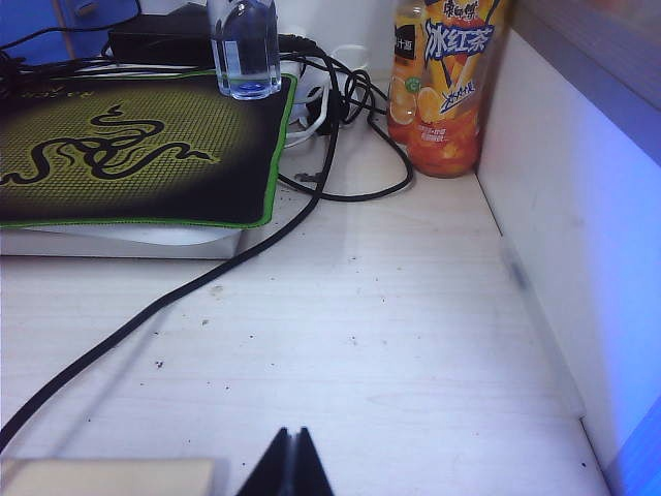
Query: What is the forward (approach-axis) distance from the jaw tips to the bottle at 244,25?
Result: 348 millimeters
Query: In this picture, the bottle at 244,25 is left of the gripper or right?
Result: left
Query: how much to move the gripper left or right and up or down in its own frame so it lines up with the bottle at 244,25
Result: left: 72 millimeters, up: 36 millimeters
